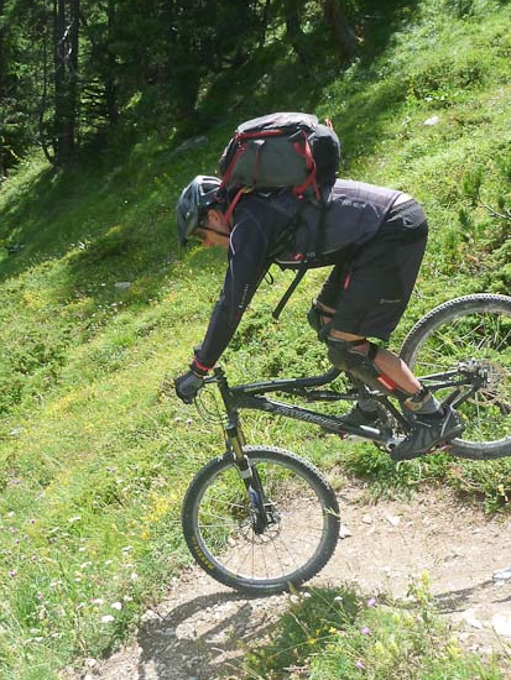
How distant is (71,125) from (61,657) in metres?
26.0

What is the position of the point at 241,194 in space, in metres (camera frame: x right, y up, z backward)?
(-0.08, 0.84, -4.56)

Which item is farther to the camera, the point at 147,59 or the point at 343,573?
the point at 147,59

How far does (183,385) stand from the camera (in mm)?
4785

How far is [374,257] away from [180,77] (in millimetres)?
20424

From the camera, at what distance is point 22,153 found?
38.3 m

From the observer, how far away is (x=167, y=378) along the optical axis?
10195mm

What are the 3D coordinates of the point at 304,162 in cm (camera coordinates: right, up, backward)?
(28, 99, -445)

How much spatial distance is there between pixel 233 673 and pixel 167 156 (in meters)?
20.7

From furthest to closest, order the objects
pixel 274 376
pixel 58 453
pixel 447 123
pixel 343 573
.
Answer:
1. pixel 447 123
2. pixel 58 453
3. pixel 274 376
4. pixel 343 573

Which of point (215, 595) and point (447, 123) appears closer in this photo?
point (215, 595)

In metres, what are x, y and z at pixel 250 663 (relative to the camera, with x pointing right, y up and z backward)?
(-0.03, -1.91, -4.61)

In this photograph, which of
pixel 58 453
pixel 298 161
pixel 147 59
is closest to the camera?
pixel 298 161

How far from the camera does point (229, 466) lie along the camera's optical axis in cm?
527

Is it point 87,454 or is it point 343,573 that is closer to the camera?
point 343,573

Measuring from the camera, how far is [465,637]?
400 centimetres

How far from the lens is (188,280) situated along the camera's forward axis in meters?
14.6

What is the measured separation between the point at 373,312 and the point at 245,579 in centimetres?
204

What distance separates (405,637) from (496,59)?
14.2 meters

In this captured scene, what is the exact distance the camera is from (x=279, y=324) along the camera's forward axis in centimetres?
981

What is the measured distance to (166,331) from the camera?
12914 millimetres

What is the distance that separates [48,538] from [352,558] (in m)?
3.45

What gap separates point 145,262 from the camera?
1735 centimetres
